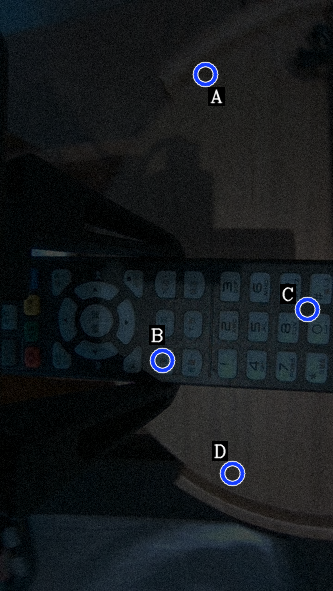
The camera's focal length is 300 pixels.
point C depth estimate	104 mm
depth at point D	270 mm
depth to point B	107 mm
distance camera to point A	216 mm
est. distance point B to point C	54 mm
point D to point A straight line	325 mm
